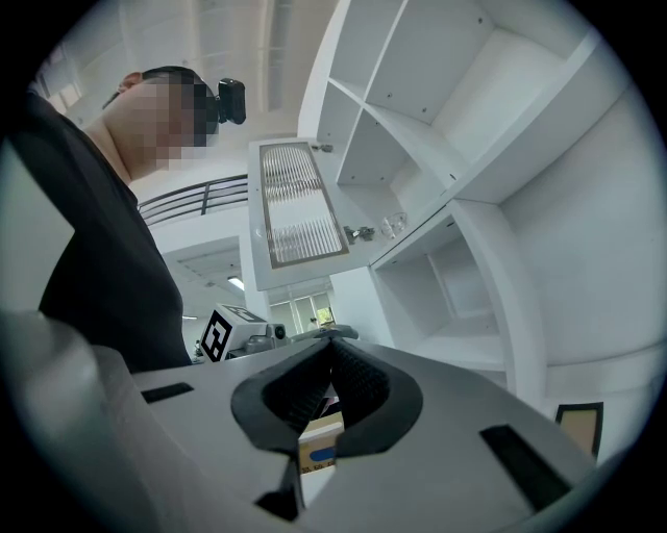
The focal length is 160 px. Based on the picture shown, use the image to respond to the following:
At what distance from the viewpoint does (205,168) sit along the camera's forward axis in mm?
2087

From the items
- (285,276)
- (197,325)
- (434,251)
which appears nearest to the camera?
(285,276)

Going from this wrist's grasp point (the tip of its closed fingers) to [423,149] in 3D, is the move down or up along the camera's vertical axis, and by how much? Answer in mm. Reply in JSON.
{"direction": "up", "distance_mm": 264}

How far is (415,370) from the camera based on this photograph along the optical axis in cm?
6.3

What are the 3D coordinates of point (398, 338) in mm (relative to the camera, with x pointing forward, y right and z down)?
(372, 168, 198)

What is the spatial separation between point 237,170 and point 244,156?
1.240ft

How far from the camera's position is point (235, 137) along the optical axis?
231.1 cm

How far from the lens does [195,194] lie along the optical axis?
1.884m

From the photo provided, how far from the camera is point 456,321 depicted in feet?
1.295

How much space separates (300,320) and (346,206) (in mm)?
4129

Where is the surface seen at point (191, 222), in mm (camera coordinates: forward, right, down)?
(1669, -1941, -561)

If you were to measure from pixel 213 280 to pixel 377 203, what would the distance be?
11.875 ft

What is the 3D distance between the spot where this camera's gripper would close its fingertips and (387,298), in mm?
330

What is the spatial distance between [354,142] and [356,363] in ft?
1.647

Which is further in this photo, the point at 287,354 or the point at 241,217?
the point at 241,217

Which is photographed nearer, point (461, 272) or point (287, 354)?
point (287, 354)

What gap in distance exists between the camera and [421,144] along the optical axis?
239 mm

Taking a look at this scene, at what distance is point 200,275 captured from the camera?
99.30 inches

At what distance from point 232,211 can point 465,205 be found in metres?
2.380

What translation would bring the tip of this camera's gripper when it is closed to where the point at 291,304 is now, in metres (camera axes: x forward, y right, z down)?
(4.068, -1.174, 1.078)

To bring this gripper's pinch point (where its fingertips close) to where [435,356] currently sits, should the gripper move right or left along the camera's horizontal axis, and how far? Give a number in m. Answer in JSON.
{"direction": "right", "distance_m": 0.210}

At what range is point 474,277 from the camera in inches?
13.51

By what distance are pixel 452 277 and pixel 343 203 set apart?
1.369 ft

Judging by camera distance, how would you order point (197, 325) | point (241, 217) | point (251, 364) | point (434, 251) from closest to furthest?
point (251, 364) < point (434, 251) < point (241, 217) < point (197, 325)

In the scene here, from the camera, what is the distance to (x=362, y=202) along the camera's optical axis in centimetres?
52.1

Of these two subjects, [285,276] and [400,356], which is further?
[285,276]

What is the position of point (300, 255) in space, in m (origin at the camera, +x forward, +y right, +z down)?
(0.404, -0.087, -0.021)
